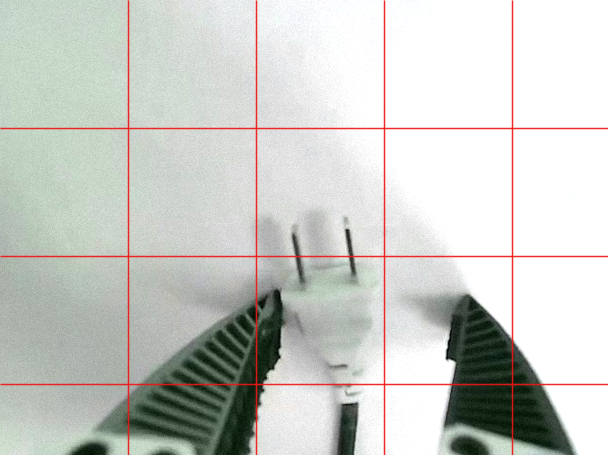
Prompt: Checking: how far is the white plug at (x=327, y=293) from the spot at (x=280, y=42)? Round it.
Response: 7 cm

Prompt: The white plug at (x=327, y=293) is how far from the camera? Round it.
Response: 13 cm

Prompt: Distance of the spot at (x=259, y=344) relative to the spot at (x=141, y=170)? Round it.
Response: 6 cm

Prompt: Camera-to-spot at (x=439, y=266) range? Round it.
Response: 13 cm

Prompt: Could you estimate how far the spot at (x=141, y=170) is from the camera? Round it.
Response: 12 cm

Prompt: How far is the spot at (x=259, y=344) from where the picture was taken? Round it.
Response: 11 cm

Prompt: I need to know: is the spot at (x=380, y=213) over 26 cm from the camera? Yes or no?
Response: No

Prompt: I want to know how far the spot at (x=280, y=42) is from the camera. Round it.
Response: 11 cm

